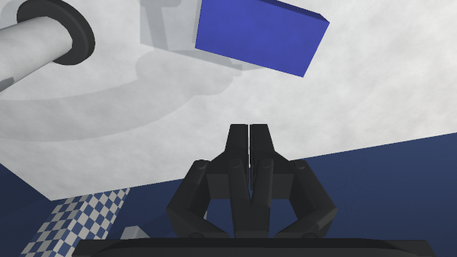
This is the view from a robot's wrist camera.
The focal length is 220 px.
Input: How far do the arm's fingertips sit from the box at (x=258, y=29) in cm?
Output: 18.1 centimetres
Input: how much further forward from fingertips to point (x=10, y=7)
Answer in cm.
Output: 23.4 centimetres
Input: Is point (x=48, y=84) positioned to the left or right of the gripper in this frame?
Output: left
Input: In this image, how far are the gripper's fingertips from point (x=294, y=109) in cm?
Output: 27.8 centimetres
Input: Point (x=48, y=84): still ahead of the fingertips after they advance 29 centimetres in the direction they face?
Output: no
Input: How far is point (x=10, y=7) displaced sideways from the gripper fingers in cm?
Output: left by 32.2 centimetres
